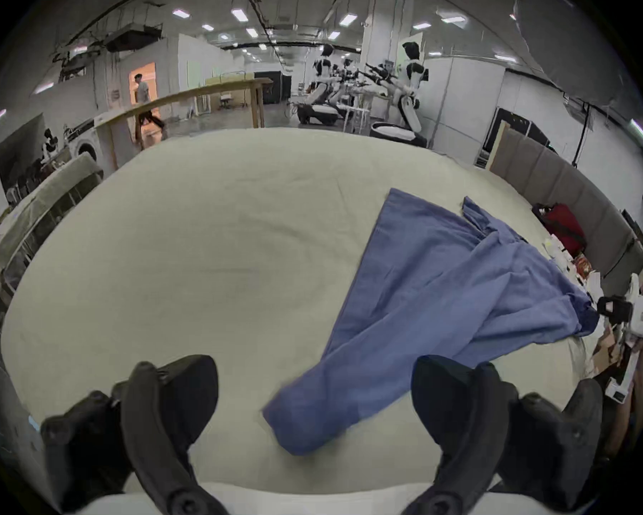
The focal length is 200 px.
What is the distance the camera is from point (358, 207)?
0.346m

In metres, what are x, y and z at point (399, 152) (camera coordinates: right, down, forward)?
(0.313, -0.420, 0.707)

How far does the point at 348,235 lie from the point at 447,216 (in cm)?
22.7

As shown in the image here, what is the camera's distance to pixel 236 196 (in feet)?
1.110

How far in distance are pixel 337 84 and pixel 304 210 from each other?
16.062ft

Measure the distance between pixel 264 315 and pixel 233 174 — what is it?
1.167 ft

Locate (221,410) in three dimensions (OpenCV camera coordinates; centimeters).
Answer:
(-8.1, 12.4, 12.1)

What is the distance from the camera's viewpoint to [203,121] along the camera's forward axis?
12.780 ft

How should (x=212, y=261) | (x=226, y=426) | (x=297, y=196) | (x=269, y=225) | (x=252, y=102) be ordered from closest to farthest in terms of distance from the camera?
(x=226, y=426), (x=212, y=261), (x=269, y=225), (x=297, y=196), (x=252, y=102)

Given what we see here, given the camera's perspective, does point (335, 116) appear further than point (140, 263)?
Yes

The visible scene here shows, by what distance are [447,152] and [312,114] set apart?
2.235 m

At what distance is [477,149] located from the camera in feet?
6.241

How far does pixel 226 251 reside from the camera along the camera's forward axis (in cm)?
24.2

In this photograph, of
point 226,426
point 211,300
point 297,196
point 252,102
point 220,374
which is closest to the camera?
point 226,426

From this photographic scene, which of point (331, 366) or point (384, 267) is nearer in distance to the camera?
point (331, 366)

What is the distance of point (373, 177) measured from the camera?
0.455 m

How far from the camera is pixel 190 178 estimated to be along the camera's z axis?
39.8cm

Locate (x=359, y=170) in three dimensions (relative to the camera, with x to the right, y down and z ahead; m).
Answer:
(0.097, -0.220, 0.478)

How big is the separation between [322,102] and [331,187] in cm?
383.7

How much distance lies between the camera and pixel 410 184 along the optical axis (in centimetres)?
46.2

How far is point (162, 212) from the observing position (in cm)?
29.6

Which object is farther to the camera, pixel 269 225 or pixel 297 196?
pixel 297 196

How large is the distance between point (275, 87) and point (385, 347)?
7877mm
